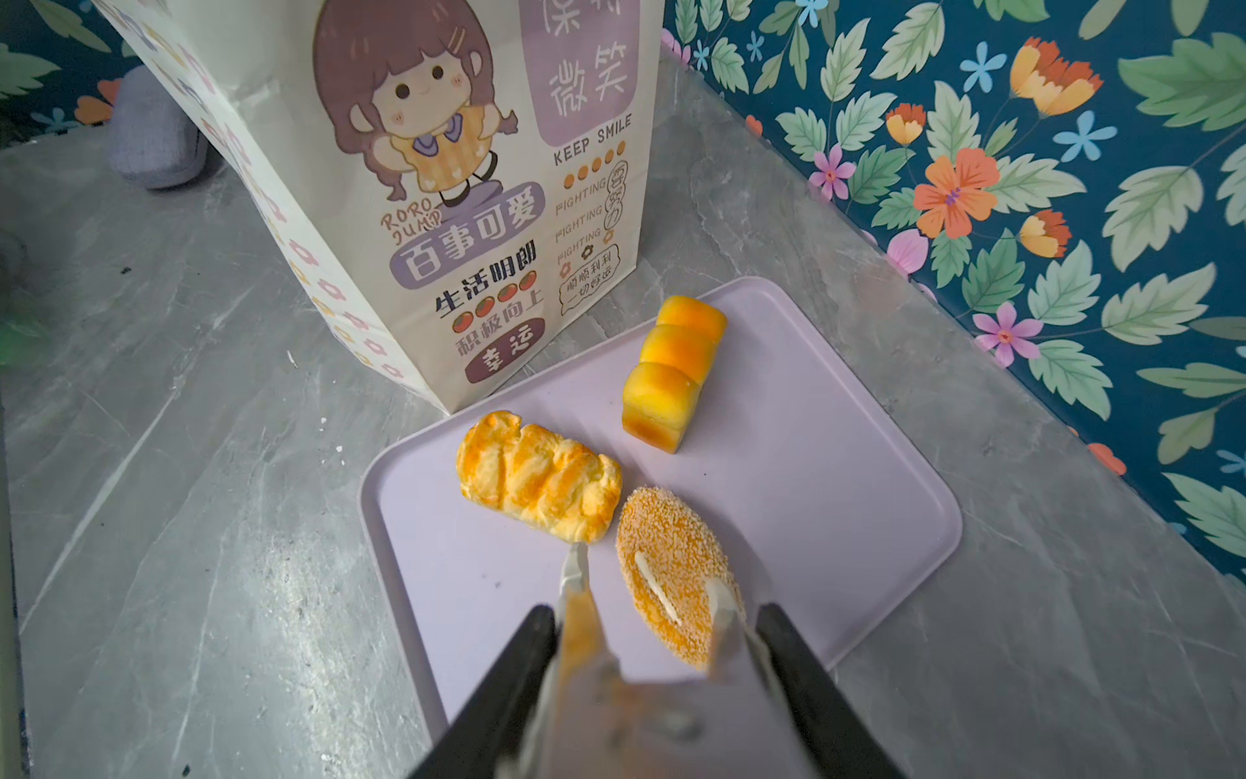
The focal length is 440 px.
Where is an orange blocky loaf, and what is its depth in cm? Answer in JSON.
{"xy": [667, 372], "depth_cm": 29.6}
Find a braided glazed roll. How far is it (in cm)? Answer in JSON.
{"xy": [539, 478], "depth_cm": 28.3}
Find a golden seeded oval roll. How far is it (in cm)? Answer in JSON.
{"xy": [667, 559], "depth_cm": 26.1}
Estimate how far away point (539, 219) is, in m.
0.27
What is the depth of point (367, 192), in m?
0.19
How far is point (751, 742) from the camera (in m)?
0.06
